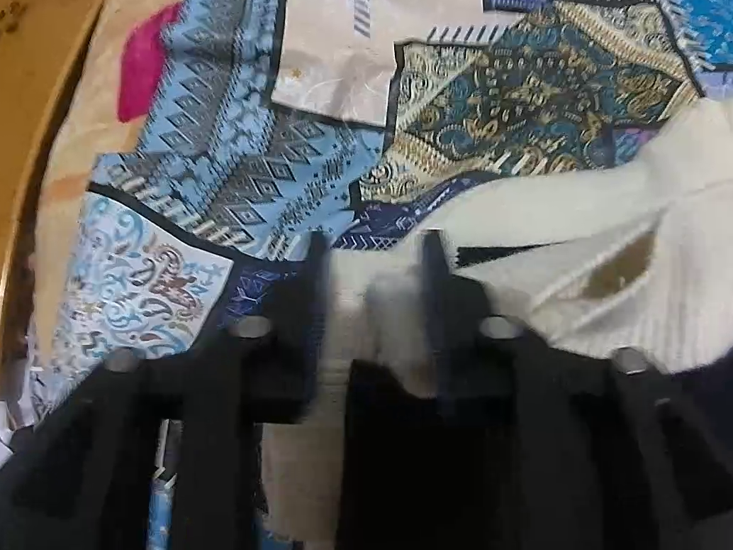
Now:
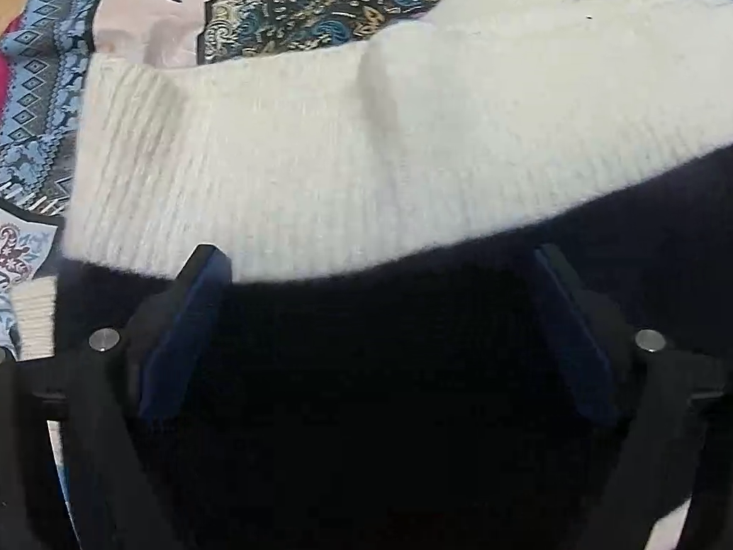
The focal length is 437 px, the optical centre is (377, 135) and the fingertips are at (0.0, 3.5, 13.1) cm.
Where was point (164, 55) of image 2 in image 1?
[353, 91]
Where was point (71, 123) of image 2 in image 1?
[243, 142]
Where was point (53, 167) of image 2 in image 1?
[222, 189]
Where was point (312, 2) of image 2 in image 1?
[525, 85]
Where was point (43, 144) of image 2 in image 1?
[216, 163]
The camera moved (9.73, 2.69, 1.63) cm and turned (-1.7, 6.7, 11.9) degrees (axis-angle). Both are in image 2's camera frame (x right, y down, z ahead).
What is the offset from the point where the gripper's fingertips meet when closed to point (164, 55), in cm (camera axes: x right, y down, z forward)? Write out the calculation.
In image 1: (353, 91)
Lens distortion: too large to triangulate
Estimated depth ~ 29.2 cm
Right of the camera ~ -15.7 cm
Down from the camera ~ -5.9 cm
Offset = (right, down, depth) - fingertips = (-15.7, -5.9, 29.2) - (0.0, 3.5, 13.1) = (-15.7, -9.4, 16.1) cm
Between the fingers? no
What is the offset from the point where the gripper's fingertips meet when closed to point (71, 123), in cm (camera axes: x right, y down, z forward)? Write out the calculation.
In image 1: (243, 142)
Lens distortion: too large to triangulate
Estimated depth ~ 25.3 cm
Right of the camera ~ -21.6 cm
Down from the camera ~ -0.9 cm
Offset = (right, down, depth) - fingertips = (-21.6, -0.9, 25.3) - (0.0, 3.5, 13.1) = (-21.6, -4.4, 12.2) cm
Between the fingers? no
